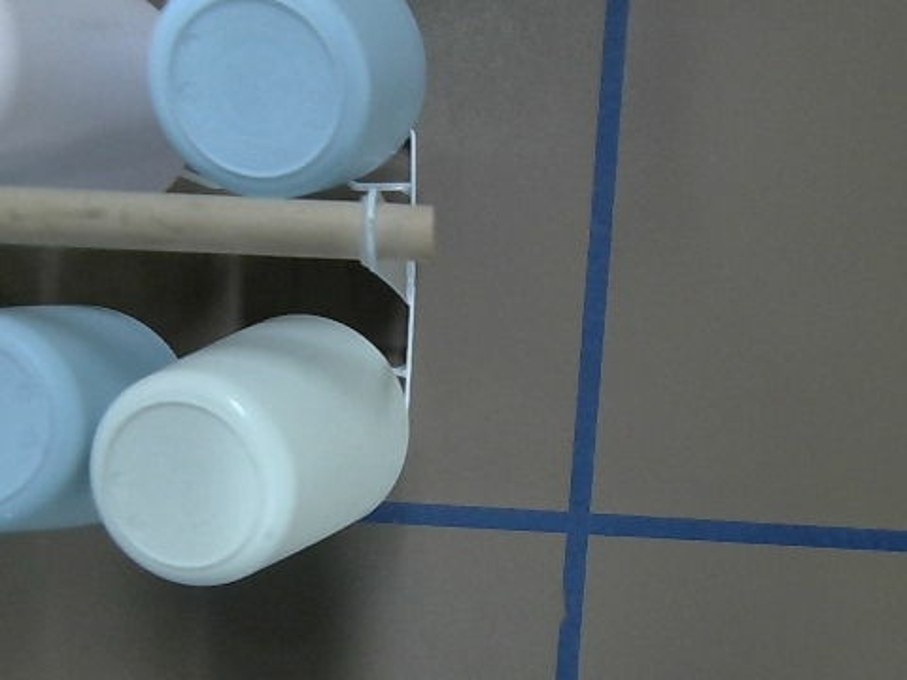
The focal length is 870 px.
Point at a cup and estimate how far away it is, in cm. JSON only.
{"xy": [239, 456], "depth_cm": 22.3}
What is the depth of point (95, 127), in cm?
24.9
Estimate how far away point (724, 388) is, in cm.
39.2
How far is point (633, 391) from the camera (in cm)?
39.0
